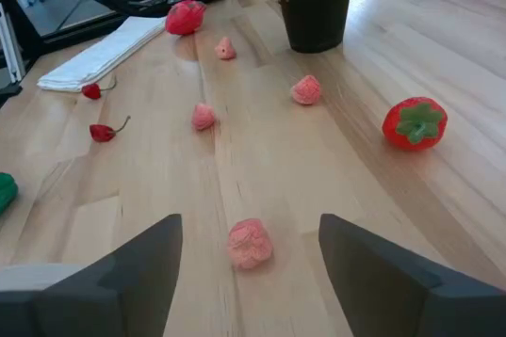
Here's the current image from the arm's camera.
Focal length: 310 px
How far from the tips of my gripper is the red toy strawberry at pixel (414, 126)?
The straight-line distance between the gripper tips and the red toy strawberry at pixel (414, 126) is 6.4 inches.
